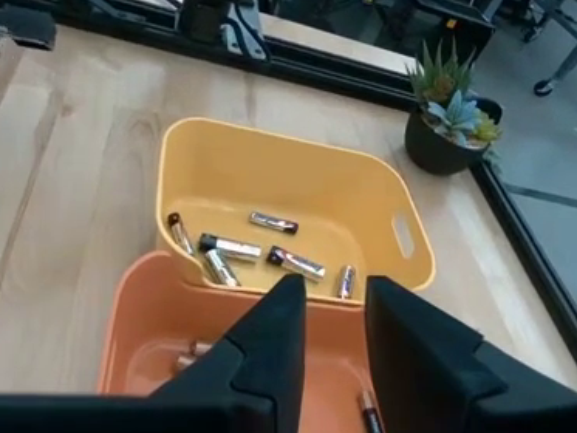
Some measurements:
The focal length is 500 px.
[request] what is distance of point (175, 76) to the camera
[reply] Somewhere near 553 millimeters.
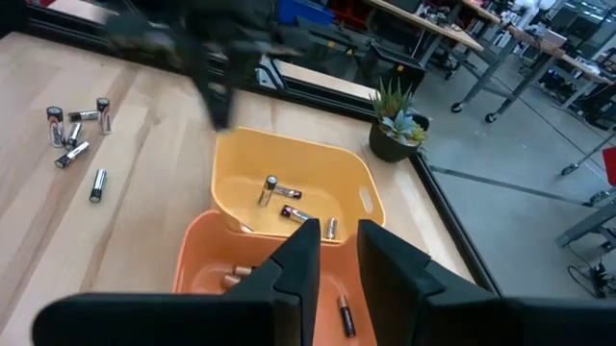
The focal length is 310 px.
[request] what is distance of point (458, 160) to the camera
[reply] Somewhere near 2603 millimeters.
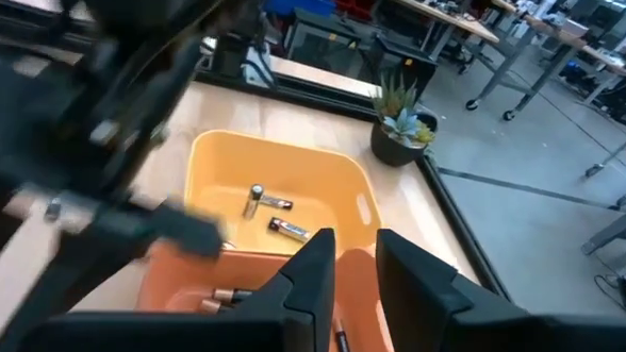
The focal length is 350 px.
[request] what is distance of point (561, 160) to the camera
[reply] Somewhere near 3304 millimeters.
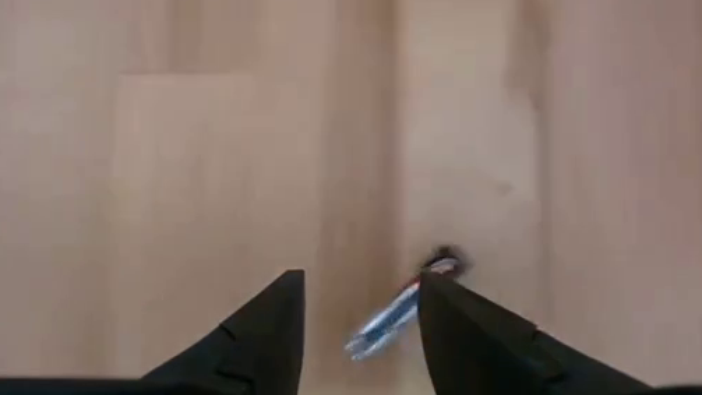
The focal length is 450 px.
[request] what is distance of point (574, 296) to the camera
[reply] Somewhere near 146 millimeters.
